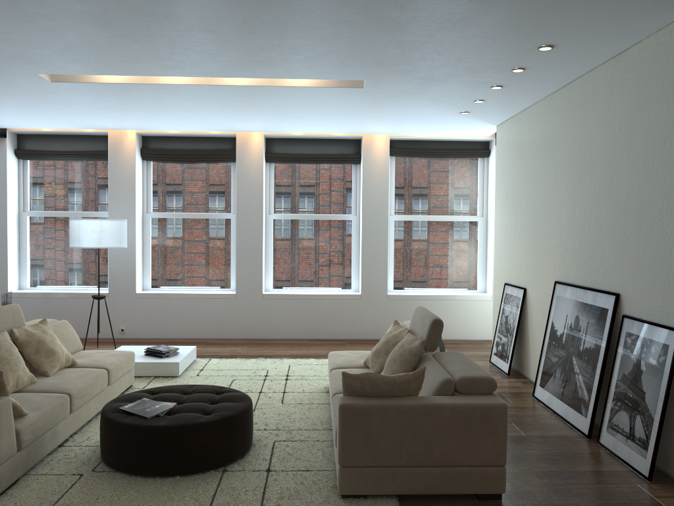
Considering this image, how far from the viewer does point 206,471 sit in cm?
381

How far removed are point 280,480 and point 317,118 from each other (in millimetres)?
4752

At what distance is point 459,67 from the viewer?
496cm

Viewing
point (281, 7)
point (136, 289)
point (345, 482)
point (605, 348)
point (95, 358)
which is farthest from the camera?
point (136, 289)

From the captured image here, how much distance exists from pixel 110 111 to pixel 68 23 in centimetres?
308

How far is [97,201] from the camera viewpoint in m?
8.81

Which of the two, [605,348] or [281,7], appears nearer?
[281,7]

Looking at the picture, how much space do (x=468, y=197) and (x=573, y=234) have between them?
3756 mm

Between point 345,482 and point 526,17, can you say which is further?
point 526,17

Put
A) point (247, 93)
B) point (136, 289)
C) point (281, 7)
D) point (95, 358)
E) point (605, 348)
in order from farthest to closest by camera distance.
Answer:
point (136, 289)
point (247, 93)
point (95, 358)
point (605, 348)
point (281, 7)

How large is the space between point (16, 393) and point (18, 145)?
5648 mm

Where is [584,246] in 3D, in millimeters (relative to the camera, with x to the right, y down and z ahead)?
(2164, -55, 5111)

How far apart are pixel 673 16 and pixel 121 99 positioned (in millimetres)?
5153

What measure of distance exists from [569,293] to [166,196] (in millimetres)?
6001

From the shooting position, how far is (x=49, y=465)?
12.7 feet

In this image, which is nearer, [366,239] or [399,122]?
[399,122]

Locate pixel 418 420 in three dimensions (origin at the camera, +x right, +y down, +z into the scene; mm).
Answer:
(475, 976, 3414)

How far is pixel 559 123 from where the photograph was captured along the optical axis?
566 cm

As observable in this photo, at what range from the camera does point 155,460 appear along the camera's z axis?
3.68 meters

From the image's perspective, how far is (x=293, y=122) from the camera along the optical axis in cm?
756

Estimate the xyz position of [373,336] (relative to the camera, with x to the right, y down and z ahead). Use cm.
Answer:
(54, 124, 866)

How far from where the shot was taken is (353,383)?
3.50m

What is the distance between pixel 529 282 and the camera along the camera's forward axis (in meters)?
6.41
